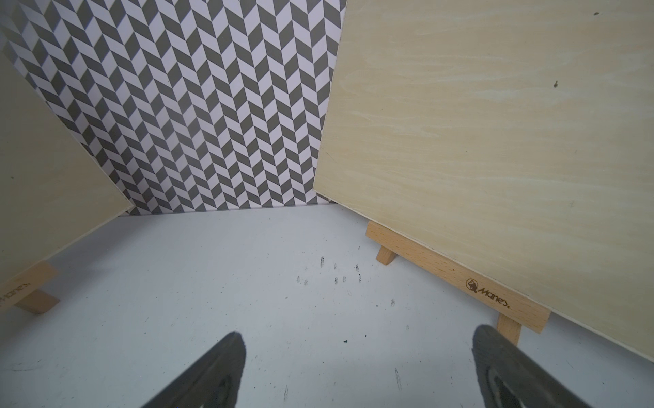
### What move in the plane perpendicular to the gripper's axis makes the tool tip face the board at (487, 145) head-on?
Shift 13.3 centimetres right and 4.4 centimetres up.

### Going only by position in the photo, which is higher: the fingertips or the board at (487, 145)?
The board at (487, 145) is higher in the photo.

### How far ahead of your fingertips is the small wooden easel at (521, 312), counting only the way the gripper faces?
8.2 centimetres forward.

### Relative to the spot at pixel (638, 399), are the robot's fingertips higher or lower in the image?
The robot's fingertips are higher in the image.

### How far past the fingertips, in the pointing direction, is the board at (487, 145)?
15.4 centimetres more.

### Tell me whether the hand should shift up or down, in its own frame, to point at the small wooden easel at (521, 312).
The gripper should go down.

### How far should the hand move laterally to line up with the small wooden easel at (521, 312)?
I'd say 15.7 centimetres right.

